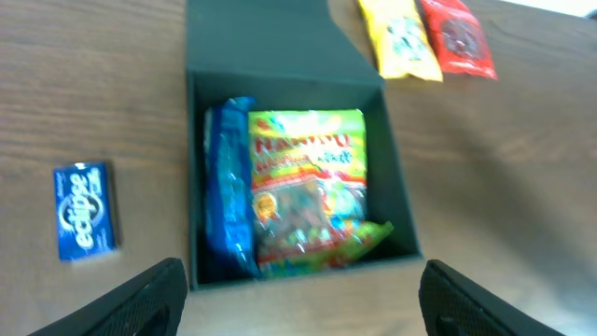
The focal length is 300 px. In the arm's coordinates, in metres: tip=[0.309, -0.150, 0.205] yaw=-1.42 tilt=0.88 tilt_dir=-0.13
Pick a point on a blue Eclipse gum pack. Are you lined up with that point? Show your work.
Blue Eclipse gum pack: at (81, 186)
Where the gripper would land if lowered vertically: (236, 282)
Offset right in the image ≈ -0.129 m
Offset up in the image ≈ 0.075 m
Image right, in the arm's axes = (cos(yaw), sin(yaw)) = (cos(-1.42), sin(-1.42)) = (0.150, -0.989)
Image up, in the arm's axes = (-sin(yaw), cos(yaw)) = (0.989, 0.150)
Move = offset right · image right + offset up · image up = -0.129 · (0.150, -0.989) + 0.075 · (0.989, 0.150) = (0.055, 0.139) m
Target = tip + move = (0.309, -0.150) + (0.055, 0.139) = (0.364, -0.011) m
Distance to move = √(0.055² + 0.139²) = 0.149 m
Lined up (within 0.02 m)? 0.149 ≥ 0.02, so no
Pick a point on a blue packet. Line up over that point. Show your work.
Blue packet: at (229, 195)
Where the gripper would land if lowered vertically: (236, 282)
Offset right in the image ≈ -0.008 m
Offset up in the image ≈ 0.073 m
Image right, in the arm's axes = (cos(yaw), sin(yaw)) = (cos(-1.42), sin(-1.42)) = (0.150, -0.989)
Image up, in the arm's axes = (-sin(yaw), cos(yaw)) = (0.989, 0.150)
Move = offset right · image right + offset up · image up = -0.008 · (0.150, -0.989) + 0.073 · (0.989, 0.150) = (0.071, 0.019) m
Target = tip + move = (0.309, -0.150) + (0.071, 0.019) = (0.380, -0.131) m
Distance to move = √(0.071² + 0.019²) = 0.073 m
Already lined up (within 0.02 m)? 0.073 ≥ 0.02, so no
